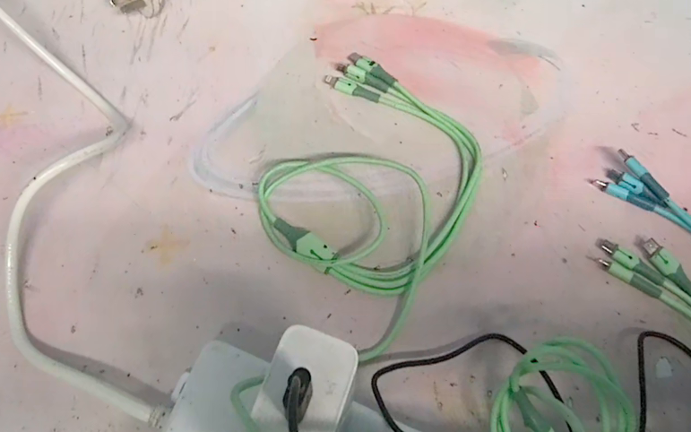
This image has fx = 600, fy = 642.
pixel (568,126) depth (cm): 42
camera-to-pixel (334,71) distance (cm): 42
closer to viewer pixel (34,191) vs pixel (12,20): pixel (34,191)
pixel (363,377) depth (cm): 33
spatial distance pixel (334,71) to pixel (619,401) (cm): 26
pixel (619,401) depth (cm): 33
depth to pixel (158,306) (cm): 33
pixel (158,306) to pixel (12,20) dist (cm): 23
